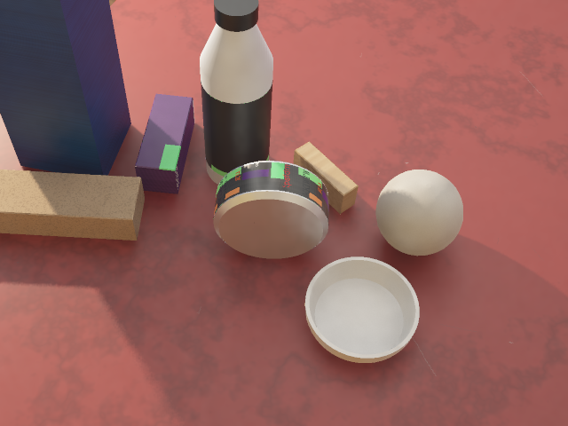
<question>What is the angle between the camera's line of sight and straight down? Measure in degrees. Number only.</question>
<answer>36</answer>
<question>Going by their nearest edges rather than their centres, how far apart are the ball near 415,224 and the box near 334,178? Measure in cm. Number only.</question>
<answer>2.1</answer>
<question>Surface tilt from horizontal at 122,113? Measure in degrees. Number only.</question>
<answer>90</answer>
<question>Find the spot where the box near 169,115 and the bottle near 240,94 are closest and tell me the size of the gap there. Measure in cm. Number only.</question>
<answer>1.8</answer>
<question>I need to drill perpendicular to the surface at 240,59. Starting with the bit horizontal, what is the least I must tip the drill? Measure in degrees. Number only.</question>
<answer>22</answer>
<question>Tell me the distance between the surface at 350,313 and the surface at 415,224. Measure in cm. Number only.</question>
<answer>8.2</answer>
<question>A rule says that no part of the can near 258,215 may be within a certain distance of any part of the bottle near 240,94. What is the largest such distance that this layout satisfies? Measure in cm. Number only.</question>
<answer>3.4</answer>
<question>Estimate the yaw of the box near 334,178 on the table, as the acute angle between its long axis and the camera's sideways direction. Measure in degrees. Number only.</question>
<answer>50</answer>
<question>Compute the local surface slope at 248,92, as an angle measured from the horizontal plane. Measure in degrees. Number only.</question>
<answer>90</answer>
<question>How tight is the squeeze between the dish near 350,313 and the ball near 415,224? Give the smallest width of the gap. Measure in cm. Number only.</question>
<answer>1.6</answer>
